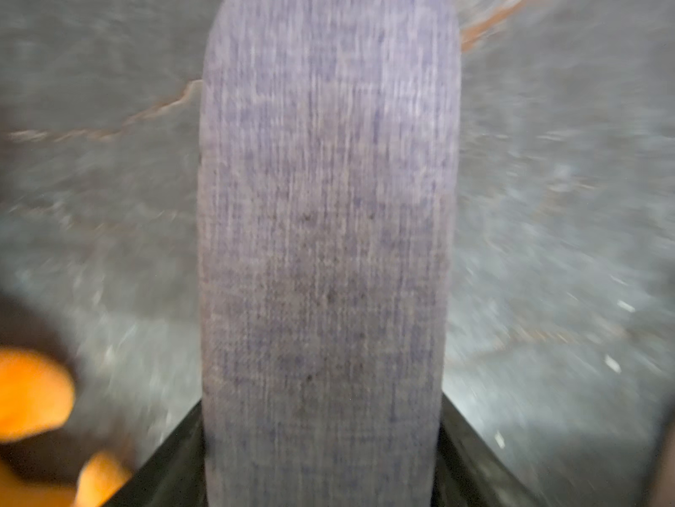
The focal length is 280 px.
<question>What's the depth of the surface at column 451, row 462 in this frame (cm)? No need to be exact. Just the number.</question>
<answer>7</answer>
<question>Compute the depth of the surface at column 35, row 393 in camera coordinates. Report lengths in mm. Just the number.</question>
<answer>101</answer>
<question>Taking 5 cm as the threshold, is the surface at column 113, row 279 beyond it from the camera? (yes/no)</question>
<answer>yes</answer>
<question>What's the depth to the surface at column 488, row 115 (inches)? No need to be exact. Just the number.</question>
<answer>4</answer>
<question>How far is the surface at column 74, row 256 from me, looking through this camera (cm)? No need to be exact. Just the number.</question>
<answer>11</answer>
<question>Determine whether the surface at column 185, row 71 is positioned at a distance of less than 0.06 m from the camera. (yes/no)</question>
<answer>no</answer>
